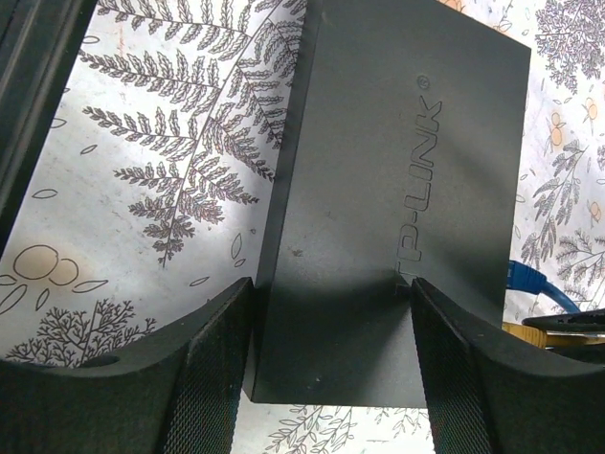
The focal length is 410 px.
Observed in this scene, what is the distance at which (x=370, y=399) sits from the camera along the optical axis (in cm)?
14.3

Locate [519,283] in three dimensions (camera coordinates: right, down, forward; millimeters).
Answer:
(107, 28, 194)

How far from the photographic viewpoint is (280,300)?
13.3 cm

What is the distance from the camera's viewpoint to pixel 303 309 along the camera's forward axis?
13.6cm

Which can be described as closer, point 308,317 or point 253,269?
point 308,317

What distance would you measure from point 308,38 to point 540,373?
13.3 centimetres

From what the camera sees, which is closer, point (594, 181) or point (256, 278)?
point (256, 278)

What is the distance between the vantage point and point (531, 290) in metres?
0.197

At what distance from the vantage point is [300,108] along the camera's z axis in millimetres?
143

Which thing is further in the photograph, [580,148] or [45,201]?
[580,148]

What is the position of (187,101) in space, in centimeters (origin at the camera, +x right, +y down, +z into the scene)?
(-4.0, -4.4, 14.8)

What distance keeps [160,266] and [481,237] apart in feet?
0.400

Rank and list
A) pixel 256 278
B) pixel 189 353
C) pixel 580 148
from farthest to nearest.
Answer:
pixel 580 148, pixel 256 278, pixel 189 353

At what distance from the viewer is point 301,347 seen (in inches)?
5.29

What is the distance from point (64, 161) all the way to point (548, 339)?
20.4 cm

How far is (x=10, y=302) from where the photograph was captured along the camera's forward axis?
0.126 metres

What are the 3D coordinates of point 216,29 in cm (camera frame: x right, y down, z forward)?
(-3.1, -7.2, 15.3)

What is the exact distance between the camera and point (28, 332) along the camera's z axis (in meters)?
0.127

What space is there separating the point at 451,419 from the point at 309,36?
0.130 m

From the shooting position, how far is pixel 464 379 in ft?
0.272

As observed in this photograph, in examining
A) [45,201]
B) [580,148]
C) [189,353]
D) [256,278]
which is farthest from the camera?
[580,148]

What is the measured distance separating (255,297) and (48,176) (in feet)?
0.240
